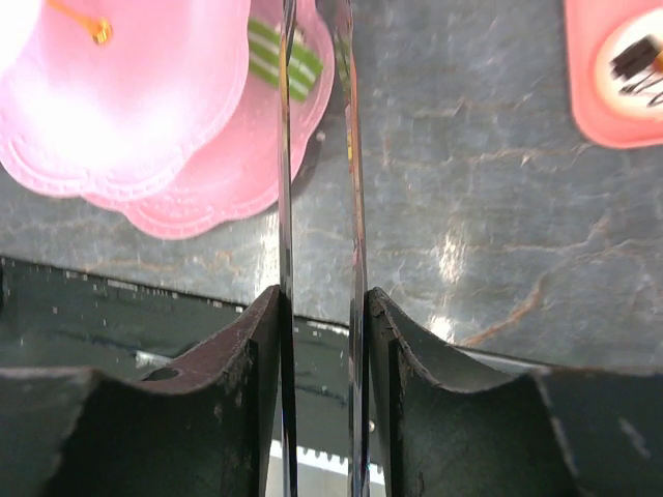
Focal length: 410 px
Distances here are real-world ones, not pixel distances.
Q1. Let me check the distance from the spot at pixel x=660, y=303 to the spot at pixel x=343, y=270.
A1. 0.236 m.

Q2. Let me check the distance from the spot at pixel x=353, y=48 to the spot at pixel x=265, y=396.
A2. 0.290 m.

Q3. Let me check the distance from the spot at pixel x=121, y=159 to the spot at pixel x=58, y=288.
A3. 0.214 m.

Q4. camera to the spot at pixel x=353, y=48 distance pls
A4. 0.317 m.

Q5. What depth does the camera see the spot at pixel x=660, y=303 at?
A5. 0.294 m.

Q6. How far does the spot at pixel x=31, y=72 lie from the point of view of this shot?
A6. 0.250 m.

Q7. How far into the scene is the spot at pixel x=343, y=270, counting from the camera?
A7. 0.336 m.

